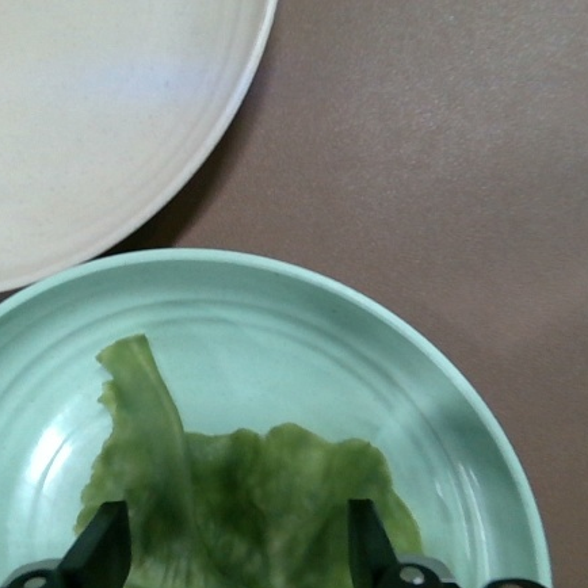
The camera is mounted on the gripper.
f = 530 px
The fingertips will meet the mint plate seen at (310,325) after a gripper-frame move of 22 mm right, 60 mm up and 4 mm forward.
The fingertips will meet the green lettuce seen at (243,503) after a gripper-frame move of 2 mm right, 5 mm up and 0 mm forward.
